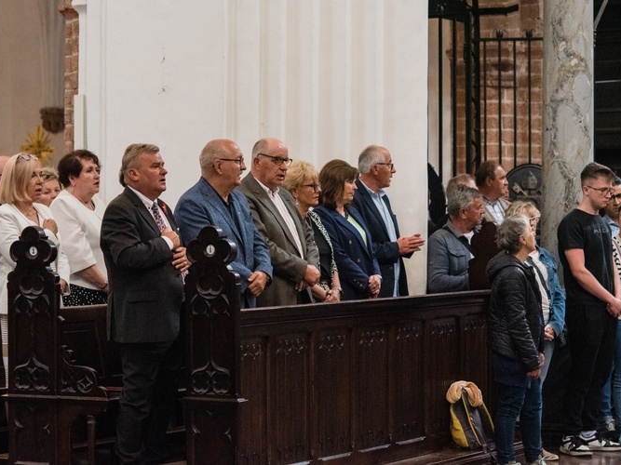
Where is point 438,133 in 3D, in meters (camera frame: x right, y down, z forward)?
(1.25, -0.97, 22.38)

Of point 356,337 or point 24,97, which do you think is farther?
point 24,97

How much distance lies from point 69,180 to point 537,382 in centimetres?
289

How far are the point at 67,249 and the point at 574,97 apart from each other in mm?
5227

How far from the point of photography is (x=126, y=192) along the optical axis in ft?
35.5

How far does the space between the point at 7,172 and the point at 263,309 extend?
6.11 feet

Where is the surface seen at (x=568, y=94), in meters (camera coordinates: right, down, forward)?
(1.83, -0.98, 16.35)

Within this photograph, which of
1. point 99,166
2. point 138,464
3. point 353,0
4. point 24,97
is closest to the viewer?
point 138,464

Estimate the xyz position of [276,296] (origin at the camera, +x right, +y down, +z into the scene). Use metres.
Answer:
(-0.18, 0.34, 12.23)

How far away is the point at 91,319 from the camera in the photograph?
11733 mm

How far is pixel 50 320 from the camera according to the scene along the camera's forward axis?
10.7 m

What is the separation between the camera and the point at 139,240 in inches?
417

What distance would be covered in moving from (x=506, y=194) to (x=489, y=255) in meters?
2.41

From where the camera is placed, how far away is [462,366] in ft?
45.7

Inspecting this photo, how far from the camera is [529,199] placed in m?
18.6

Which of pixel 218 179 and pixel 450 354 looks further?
pixel 450 354

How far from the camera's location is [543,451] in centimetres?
1418

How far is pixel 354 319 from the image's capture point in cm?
1208

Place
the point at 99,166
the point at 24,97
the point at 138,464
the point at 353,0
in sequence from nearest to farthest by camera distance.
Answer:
the point at 138,464 < the point at 99,166 < the point at 353,0 < the point at 24,97

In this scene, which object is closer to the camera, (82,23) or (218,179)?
(218,179)

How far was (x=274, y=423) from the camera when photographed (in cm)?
1097

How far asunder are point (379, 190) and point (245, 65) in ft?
6.27

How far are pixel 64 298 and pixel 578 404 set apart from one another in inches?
155
